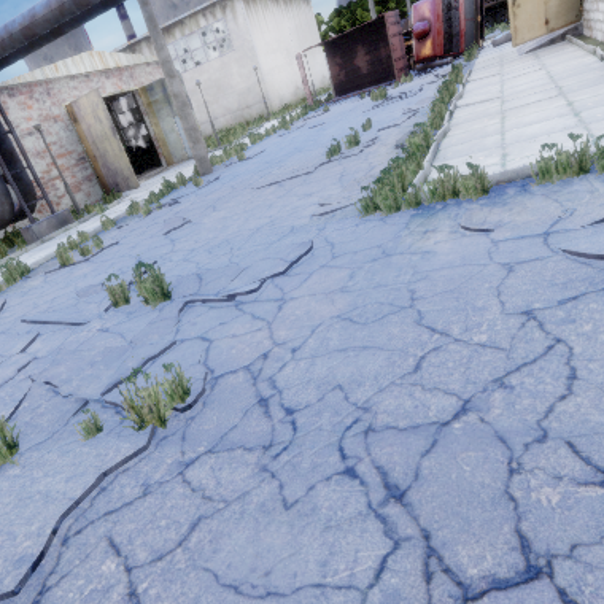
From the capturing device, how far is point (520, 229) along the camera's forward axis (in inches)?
190

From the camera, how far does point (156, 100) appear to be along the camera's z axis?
1014 inches

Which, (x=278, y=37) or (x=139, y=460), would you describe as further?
(x=278, y=37)

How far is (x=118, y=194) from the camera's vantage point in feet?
64.7

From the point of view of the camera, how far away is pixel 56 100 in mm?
20833

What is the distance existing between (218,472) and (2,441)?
1976 millimetres

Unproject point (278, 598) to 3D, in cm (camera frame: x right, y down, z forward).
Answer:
(-10, 122, 197)

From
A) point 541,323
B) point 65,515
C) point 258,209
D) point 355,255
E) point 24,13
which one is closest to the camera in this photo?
point 65,515

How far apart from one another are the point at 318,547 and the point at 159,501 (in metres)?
1.05

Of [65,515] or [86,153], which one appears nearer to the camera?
[65,515]

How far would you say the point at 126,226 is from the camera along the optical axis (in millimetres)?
13015

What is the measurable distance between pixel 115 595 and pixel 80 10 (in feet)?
45.3

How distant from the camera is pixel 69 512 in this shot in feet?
9.08

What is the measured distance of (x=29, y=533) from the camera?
264 centimetres

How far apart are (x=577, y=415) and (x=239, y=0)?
1536 inches

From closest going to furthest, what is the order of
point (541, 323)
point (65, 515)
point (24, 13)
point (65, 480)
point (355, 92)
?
point (65, 515), point (65, 480), point (541, 323), point (24, 13), point (355, 92)

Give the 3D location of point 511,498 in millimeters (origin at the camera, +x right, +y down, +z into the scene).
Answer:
(868, 834, 2146)

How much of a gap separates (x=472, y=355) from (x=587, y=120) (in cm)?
615

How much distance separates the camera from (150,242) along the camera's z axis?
32.7ft

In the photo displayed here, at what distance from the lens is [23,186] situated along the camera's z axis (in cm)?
1637

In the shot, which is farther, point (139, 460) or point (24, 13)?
point (24, 13)

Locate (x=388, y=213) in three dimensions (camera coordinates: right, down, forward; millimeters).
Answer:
(1035, -1051, 6545)

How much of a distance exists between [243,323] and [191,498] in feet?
7.38
